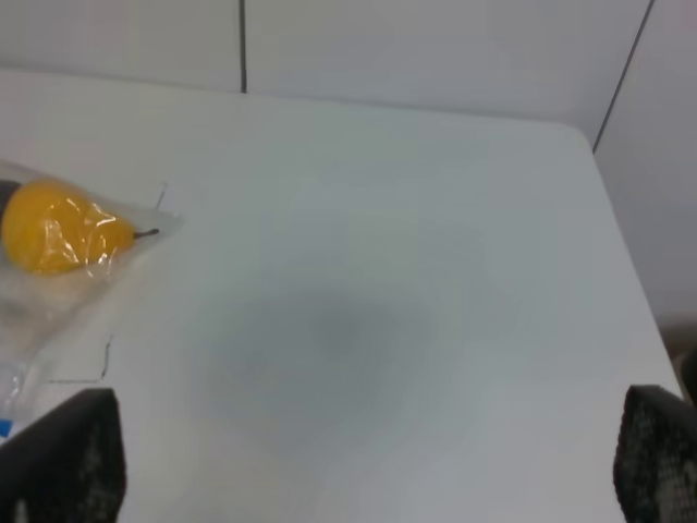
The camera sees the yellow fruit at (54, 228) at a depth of 19.5 inches.
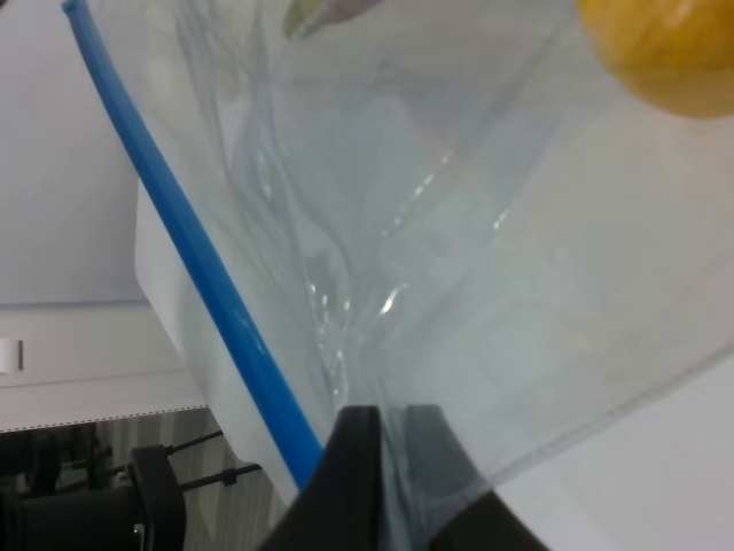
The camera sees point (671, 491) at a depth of 3.6 inches.
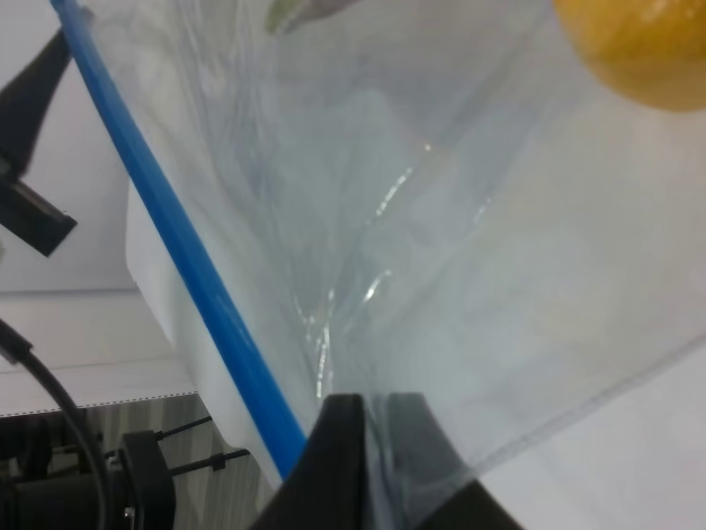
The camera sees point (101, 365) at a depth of 55.2 inches.
